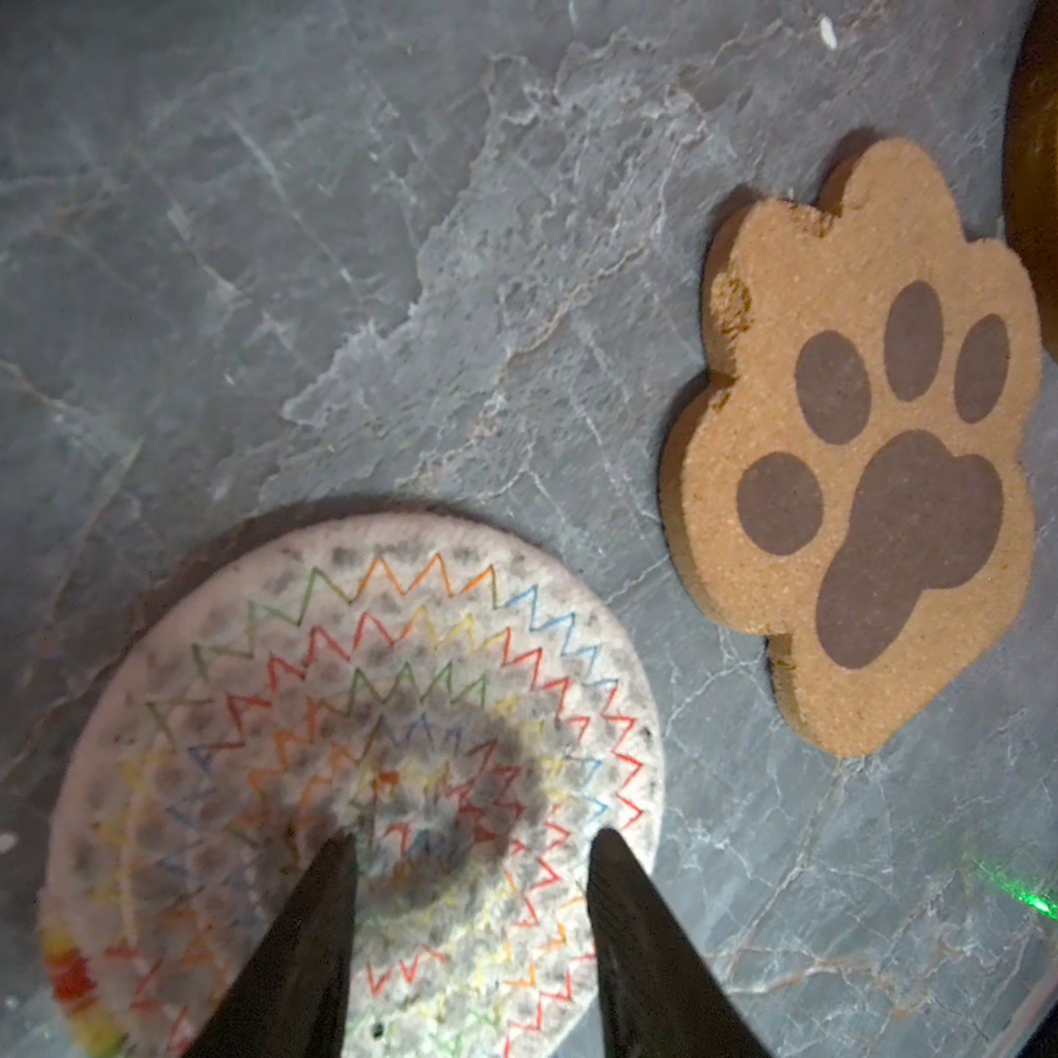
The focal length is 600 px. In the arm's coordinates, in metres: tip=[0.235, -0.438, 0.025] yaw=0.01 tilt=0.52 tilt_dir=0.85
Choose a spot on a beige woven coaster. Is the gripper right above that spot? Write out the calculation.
Beige woven coaster: at (355, 787)
Where the gripper would land: (452, 844)
Offset right in the picture ≈ -0.016 m
Offset up in the picture ≈ 0.012 m
Picture right, in the arm's axes = (cos(yaw), sin(yaw)) = (cos(0.01), sin(0.01)) = (1.000, 0.010)
Picture up, in the arm's axes = (-sin(yaw), cos(yaw)) = (-0.010, 1.000)
Move = offset right × picture right + offset up × picture up = -0.016 × (1.000, 0.010) + 0.012 × (-0.010, 1.000) = (-0.016, 0.012) m
Goal = tip + move = (0.235, -0.438) + (-0.016, 0.012) = (0.219, -0.426) m
Distance to move = √((-0.016)² + 0.012²) = 0.02000 m
Lined up (within 0.02 m)? 0.02000 ≥ 0.02, so no
